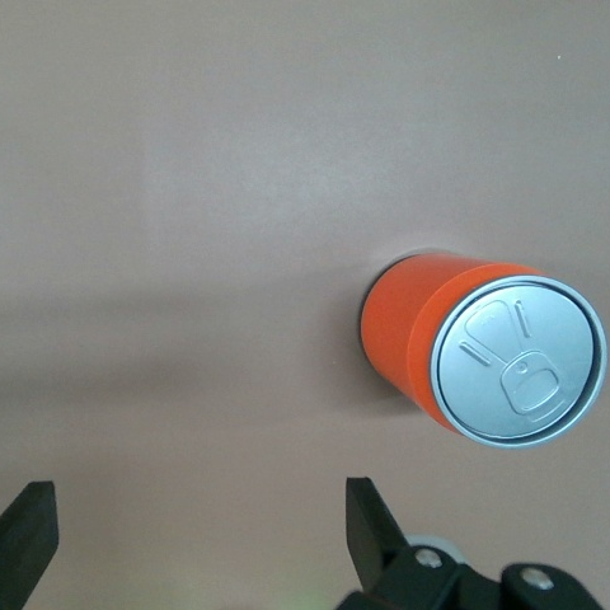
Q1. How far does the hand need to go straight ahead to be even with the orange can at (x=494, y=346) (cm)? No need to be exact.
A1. 28 cm

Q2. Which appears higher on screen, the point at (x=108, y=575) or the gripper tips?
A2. the gripper tips

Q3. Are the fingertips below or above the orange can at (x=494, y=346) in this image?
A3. below

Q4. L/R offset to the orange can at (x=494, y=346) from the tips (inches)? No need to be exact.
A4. 10 in right

